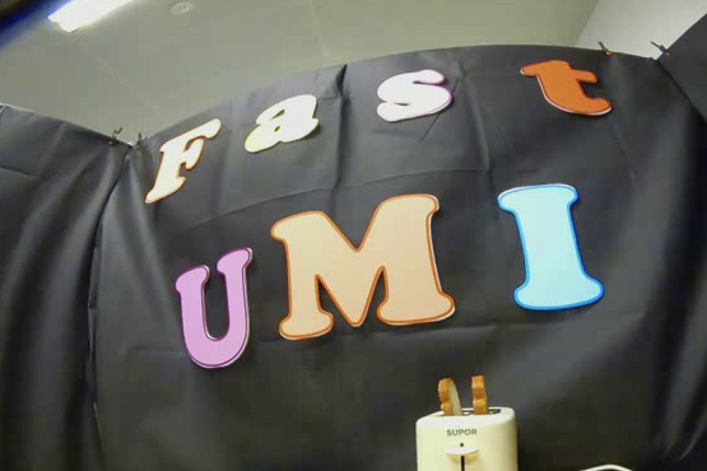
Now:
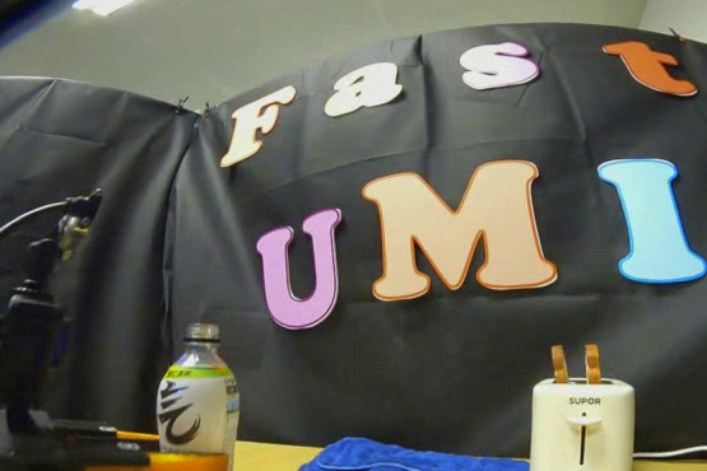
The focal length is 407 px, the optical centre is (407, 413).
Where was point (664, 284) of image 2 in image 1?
[559, 310]
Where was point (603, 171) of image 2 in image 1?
[503, 200]
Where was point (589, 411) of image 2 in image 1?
[466, 442]
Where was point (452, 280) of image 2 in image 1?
[354, 317]
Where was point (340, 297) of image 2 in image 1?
[251, 336]
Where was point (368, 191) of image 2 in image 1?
[277, 230]
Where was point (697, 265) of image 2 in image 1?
[592, 289]
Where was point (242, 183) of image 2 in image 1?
[164, 221]
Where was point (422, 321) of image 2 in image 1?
[327, 358]
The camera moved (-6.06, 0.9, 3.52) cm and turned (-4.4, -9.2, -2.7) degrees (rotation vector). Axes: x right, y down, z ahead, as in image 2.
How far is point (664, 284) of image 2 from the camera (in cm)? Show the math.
Same point in image 1: (559, 310)
Lens distortion: too large to triangulate
Estimated depth ≈ 60.1 cm
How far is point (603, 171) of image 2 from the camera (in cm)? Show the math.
Same point in image 1: (503, 200)
Lens distortion: too large to triangulate
Estimated depth ≈ 63.1 cm
